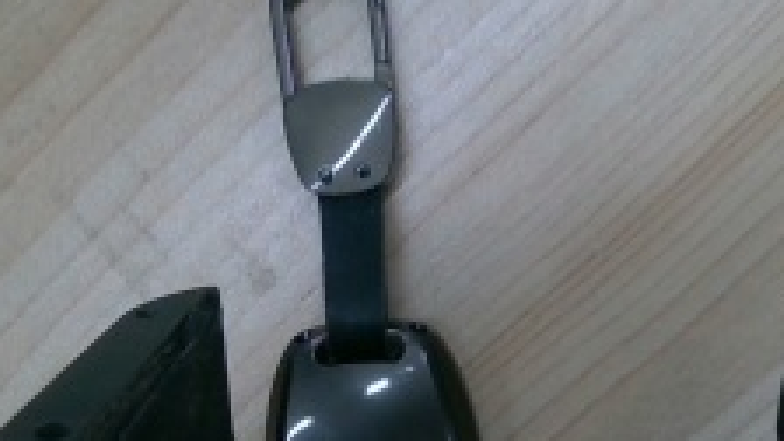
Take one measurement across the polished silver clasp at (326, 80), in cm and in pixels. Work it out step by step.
True size ≈ 2.0 cm
Edges: (283, 86), (390, 73)
Size in pixels = √((390 − 283)² + (86 − 73)²) = 108 px
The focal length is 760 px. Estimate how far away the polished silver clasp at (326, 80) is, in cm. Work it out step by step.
Depth = focal length × true size ÷ size in pixels = 760 × 2.0 ÷ 108 = 14.1 cm
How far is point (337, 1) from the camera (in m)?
0.144
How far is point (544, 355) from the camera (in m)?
0.148
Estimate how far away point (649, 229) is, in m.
0.145
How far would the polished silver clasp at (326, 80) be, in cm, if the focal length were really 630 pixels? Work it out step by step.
Depth = focal length × true size ÷ size in pixels = 630 × 2.0 ÷ 108 = 11.7 cm
